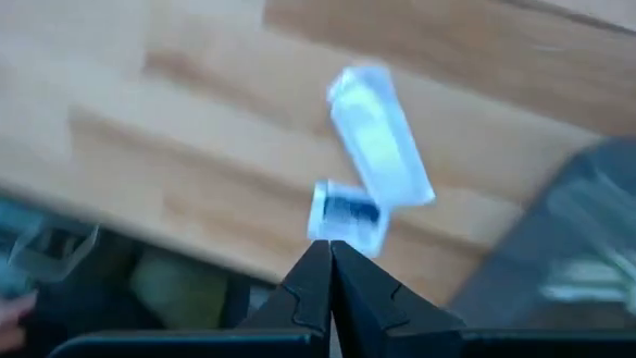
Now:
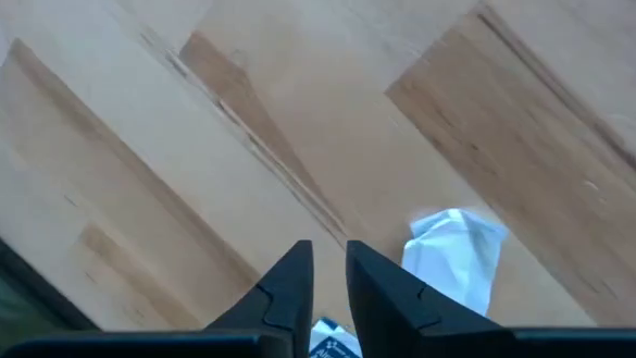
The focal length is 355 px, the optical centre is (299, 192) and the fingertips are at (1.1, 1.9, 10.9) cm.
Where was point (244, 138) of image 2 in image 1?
[210, 98]
